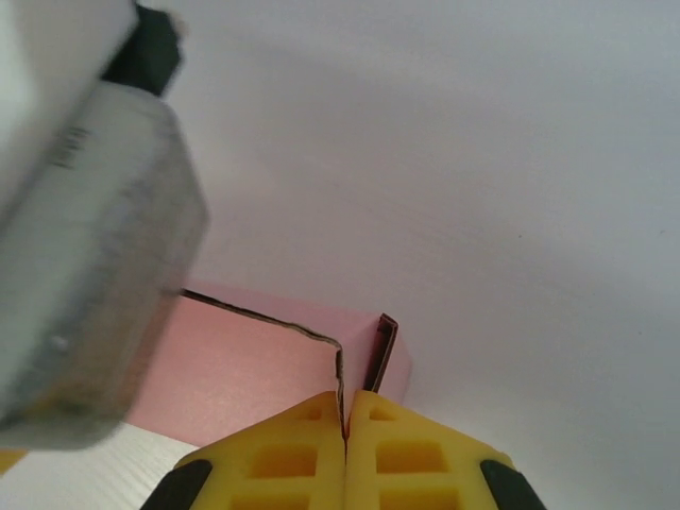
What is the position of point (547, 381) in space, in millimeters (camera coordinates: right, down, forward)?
(89, 55, 178)

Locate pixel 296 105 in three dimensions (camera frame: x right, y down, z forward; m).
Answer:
(-0.028, -0.092, 0.256)

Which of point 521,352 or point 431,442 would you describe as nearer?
point 431,442

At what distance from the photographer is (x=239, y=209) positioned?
24.0 centimetres

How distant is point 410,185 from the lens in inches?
8.75

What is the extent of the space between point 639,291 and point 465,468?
166 millimetres

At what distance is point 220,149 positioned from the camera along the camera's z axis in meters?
0.258

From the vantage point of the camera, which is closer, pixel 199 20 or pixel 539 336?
pixel 539 336

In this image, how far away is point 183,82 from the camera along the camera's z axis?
0.283 meters

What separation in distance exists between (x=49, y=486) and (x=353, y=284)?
17.8 centimetres

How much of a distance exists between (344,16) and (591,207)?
0.194m

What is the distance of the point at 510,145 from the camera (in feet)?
0.715

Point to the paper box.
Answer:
(266, 367)

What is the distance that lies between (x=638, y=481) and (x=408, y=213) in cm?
14.8

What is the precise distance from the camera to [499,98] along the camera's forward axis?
0.228 meters

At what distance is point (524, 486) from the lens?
58 mm

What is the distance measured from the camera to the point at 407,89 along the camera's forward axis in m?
0.243

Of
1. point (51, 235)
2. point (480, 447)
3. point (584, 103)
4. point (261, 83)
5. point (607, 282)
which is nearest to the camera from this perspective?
point (51, 235)
